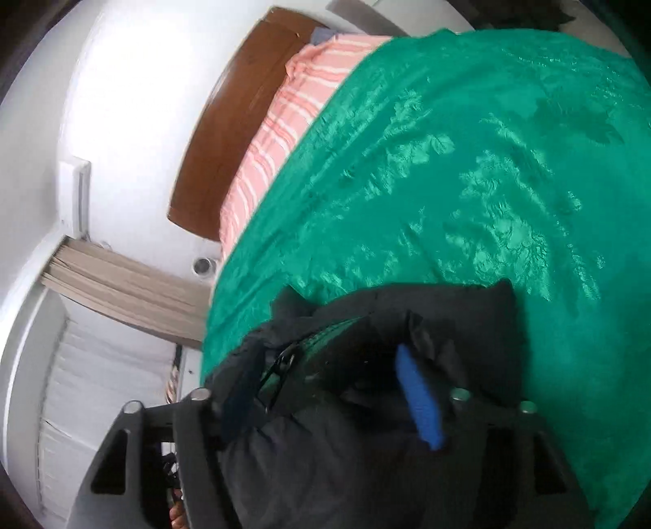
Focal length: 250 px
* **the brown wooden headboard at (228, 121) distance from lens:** 4.5 feet.
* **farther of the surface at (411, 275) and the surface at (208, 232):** The surface at (208, 232).
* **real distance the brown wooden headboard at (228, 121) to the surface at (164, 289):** 6.1 feet.
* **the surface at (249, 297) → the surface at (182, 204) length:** 5.6 feet.
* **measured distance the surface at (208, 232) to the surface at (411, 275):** 7.2 feet.
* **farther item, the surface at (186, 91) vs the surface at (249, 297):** The surface at (186, 91).
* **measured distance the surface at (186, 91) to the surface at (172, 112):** 0.6 feet.
